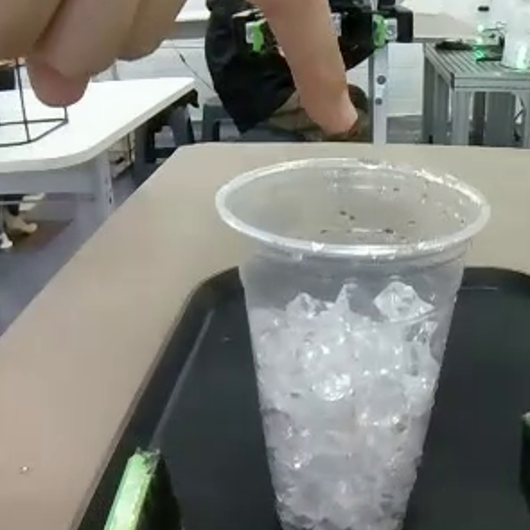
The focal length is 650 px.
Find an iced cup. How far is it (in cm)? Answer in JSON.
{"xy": [354, 265], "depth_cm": 18.8}
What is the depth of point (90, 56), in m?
0.140
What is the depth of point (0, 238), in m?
2.698
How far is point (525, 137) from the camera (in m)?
2.291
